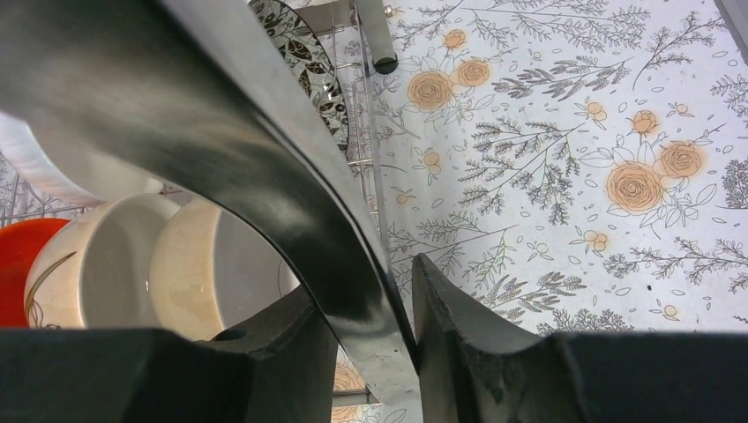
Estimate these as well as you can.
Q: Is the beige bowl near (221, 275) sitting left or right of the fingertips?
A. left
B. right
A: A
Q: The gripper must shift which way to line up with the white bowl near (86, 282), left or right?
A. left
B. right
A: A
Q: I need to line up with the orange bowl near (24, 235). How far sideways?
A. right 223 millimetres
B. left 223 millimetres
A: B
Q: how far is the orange bowl near (24, 235) in front of gripper along the direction its pointing
A. 97 millimetres
B. 61 millimetres
A: B
